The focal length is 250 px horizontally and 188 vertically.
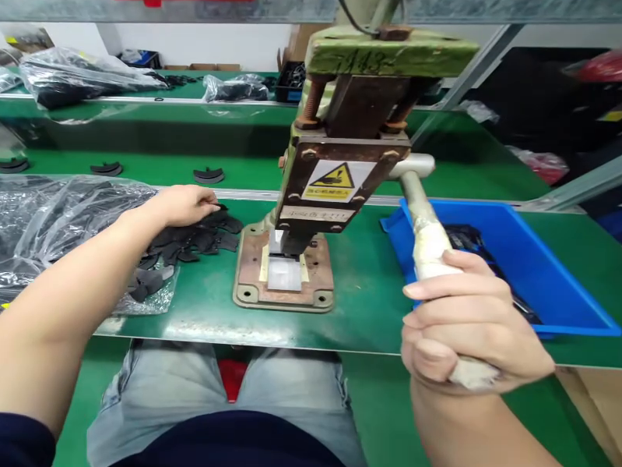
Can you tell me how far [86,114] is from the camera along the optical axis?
0.850 m

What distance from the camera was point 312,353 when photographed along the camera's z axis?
0.538 meters

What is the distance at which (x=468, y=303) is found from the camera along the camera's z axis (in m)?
0.196

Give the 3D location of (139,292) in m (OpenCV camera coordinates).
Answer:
(-0.277, 0.130, 0.345)

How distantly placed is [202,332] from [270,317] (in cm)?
11.3

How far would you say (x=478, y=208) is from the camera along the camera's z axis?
692mm

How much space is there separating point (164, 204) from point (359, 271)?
1.267 ft

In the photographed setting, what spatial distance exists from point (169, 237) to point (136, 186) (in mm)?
183

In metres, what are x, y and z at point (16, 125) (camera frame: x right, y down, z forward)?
(-2.013, -1.035, 1.275)

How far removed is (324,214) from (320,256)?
21.3 centimetres

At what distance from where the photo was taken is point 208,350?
1.637 feet

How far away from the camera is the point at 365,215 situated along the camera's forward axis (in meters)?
0.621

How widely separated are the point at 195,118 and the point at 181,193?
0.950m

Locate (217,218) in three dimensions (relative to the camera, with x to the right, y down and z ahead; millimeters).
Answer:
(-200, -44, 508)

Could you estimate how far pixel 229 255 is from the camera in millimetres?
457

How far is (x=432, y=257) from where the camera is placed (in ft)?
0.783

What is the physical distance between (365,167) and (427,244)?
0.334ft

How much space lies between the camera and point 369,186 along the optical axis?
0.802 ft
